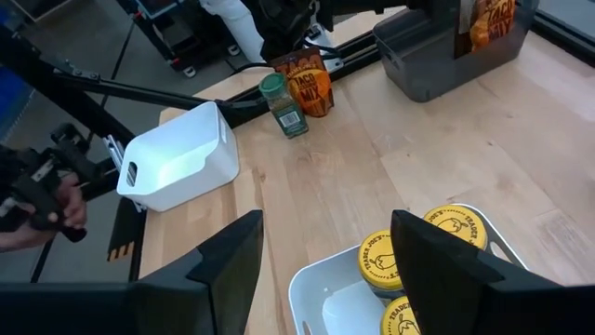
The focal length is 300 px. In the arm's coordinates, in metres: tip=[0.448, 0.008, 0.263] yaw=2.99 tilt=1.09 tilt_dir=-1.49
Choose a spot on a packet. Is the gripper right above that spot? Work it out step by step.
Packet: at (300, 64)
Going straight down, the gripper lands at: (399, 317)
Offset right in the picture ≈ -0.075 m
Offset up in the picture ≈ 0.369 m
Picture right, in the arm's axes = (cos(yaw), sin(yaw)) = (cos(2.99), sin(2.99)) = (-0.989, 0.151)
Picture up, in the arm's axes = (-sin(yaw), cos(yaw)) = (-0.151, -0.989)
Move = offset right × picture right + offset up × picture up = -0.075 × (-0.989, 0.151) + 0.369 × (-0.151, -0.989) = (0.018, -0.376) m
Goal = tip + move = (0.448, 0.008) + (0.018, -0.376) = (0.466, -0.368) m
Length of the move = √(0.018² + (-0.376)²) = 0.376 m
Lined up (within 0.02 m)? 0.376 ≥ 0.02, so no
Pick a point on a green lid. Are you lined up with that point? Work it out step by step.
Green lid: at (271, 87)
Going straight down, the gripper lands at: (399, 317)
Offset right in the picture ≈ -0.118 m
Offset up in the picture ≈ 0.326 m
Picture right, in the arm's axes = (cos(yaw), sin(yaw)) = (cos(2.99), sin(2.99)) = (-0.989, 0.151)
Picture up, in the arm's axes = (-sin(yaw), cos(yaw)) = (-0.151, -0.989)
Move = offset right × picture right + offset up × picture up = -0.118 × (-0.989, 0.151) + 0.326 × (-0.151, -0.989) = (0.067, -0.340) m
Goal = tip + move = (0.448, 0.008) + (0.067, -0.340) = (0.515, -0.332) m
Length of the move = √(0.067² + (-0.340)²) = 0.347 m
Lined up (within 0.02 m)? 0.347 ≥ 0.02, so no
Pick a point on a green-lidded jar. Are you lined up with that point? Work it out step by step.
Green-lidded jar: at (285, 110)
Going straight down, the gripper lands at: (399, 317)
Offset right in the picture ≈ -0.116 m
Offset up in the picture ≈ 0.321 m
Picture right, in the arm's axes = (cos(yaw), sin(yaw)) = (cos(2.99), sin(2.99)) = (-0.989, 0.151)
Picture up, in the arm's axes = (-sin(yaw), cos(yaw)) = (-0.151, -0.989)
Move = offset right × picture right + offset up × picture up = -0.116 × (-0.989, 0.151) + 0.321 × (-0.151, -0.989) = (0.066, -0.335) m
Goal = tip + move = (0.448, 0.008) + (0.066, -0.335) = (0.514, -0.327) m
Length of the move = √(0.066² + (-0.335)²) = 0.341 m
Lined up (within 0.02 m)? 0.341 ≥ 0.02, so no
